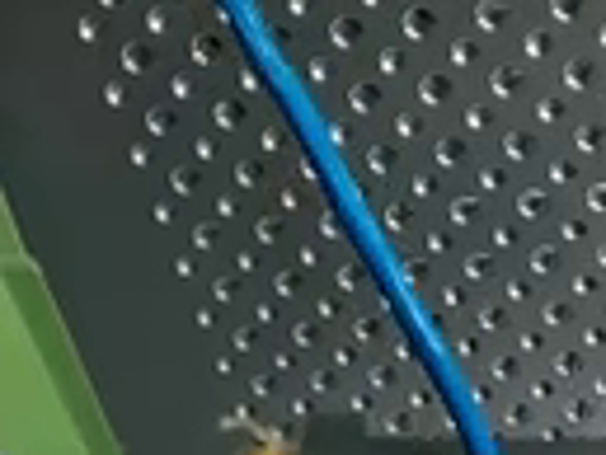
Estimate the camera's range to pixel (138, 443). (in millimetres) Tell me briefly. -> Along the camera's viewing axis, pixel (138, 443) is 493 mm out.
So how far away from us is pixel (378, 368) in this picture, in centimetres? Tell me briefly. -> The camera is separated from pixel (378, 368) by 45.0 cm.
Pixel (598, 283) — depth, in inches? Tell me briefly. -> The estimated depth of pixel (598, 283) from the camera is 16.2 in.
